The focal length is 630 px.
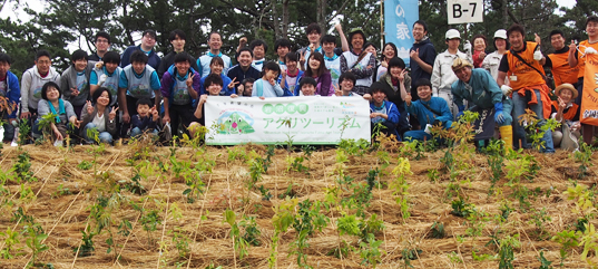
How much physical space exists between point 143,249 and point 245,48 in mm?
4861

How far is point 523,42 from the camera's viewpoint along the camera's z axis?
7352mm

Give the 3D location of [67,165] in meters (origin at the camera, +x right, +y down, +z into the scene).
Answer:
(-2.08, 0.28, 5.71)

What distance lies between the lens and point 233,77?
27.7 ft

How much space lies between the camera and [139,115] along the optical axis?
7.89 m

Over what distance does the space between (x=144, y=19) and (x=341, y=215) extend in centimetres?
1990

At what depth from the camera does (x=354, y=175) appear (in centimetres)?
553

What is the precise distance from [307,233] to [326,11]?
1877 centimetres

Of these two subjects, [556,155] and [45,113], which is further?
[45,113]

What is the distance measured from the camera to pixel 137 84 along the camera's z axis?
26.2 ft

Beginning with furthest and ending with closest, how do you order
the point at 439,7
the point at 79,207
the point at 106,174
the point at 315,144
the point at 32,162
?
the point at 439,7
the point at 315,144
the point at 32,162
the point at 79,207
the point at 106,174

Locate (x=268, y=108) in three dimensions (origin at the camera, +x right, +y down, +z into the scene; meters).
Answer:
(-0.36, -0.31, 7.49)

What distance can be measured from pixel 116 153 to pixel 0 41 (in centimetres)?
1574

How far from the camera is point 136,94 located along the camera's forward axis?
315 inches

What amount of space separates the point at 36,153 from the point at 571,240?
4905mm

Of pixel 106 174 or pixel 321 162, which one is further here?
pixel 321 162

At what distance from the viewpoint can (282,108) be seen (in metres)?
7.50

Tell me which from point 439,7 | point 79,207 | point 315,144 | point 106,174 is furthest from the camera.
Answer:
point 439,7

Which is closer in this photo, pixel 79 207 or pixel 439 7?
pixel 79 207

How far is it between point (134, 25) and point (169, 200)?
63.6 ft

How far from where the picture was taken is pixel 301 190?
5211mm

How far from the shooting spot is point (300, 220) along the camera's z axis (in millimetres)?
3800

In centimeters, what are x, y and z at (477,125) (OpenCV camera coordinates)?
(202, -10, 704)
